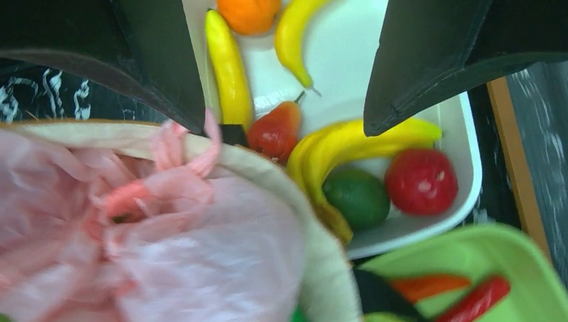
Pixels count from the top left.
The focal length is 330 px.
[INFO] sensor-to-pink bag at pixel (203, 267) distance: 0.149 m
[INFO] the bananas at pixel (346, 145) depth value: 0.350 m
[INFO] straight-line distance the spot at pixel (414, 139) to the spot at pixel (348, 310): 0.199 m
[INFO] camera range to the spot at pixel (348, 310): 0.234 m
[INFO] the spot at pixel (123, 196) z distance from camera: 0.210 m
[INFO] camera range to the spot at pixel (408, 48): 0.100 m
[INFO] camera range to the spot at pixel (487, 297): 0.368 m
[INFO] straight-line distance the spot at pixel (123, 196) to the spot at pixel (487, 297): 0.394 m
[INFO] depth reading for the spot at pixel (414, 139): 0.352 m
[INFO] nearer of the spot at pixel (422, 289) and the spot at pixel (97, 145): The spot at pixel (97, 145)
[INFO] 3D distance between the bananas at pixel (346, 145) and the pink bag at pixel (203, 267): 0.235 m
